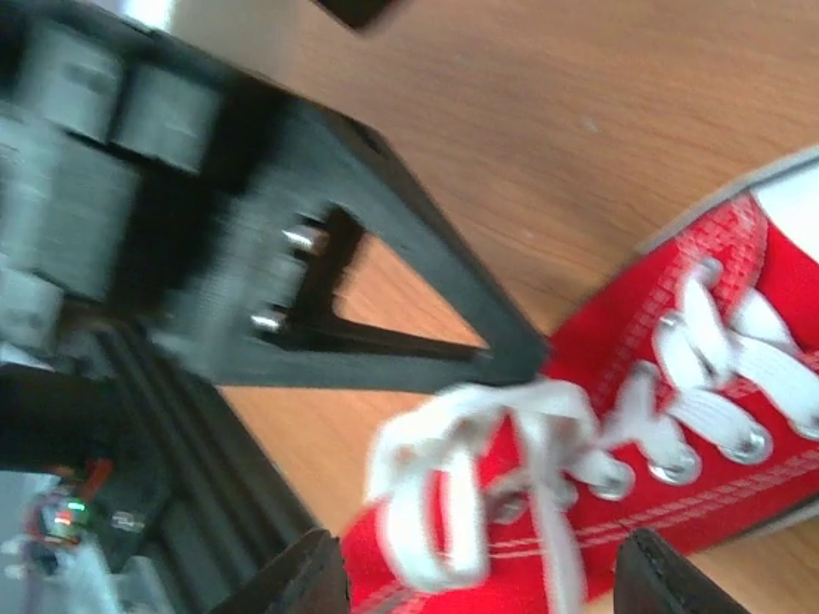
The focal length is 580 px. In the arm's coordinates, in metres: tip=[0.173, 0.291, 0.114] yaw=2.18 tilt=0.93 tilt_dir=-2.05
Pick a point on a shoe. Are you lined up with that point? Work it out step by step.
Shoe: pixel (748, 383)
Spot straight below the gripper: (596, 561)
Error right in the image ≈ 0.038 m
Error up in the image ≈ 0.039 m
Image right, in the arm's axes = (cos(yaw), sin(yaw)) = (cos(2.18), sin(2.18)) = (-0.572, 0.820)
Image up, in the arm's axes = (-sin(yaw), cos(yaw)) = (-0.820, -0.572)
Move = error right × image right + error up × image up = 0.038 × (-0.572, 0.820) + 0.039 × (-0.820, -0.572) = (-0.054, 0.009) m
Goal = tip + move = (0.173, 0.291) + (-0.054, 0.009) = (0.119, 0.300) m
Length of the move = √((-0.054)² + 0.009²) = 0.055 m
Lined up (within 0.02 m)? 0.055 ≥ 0.02, so no
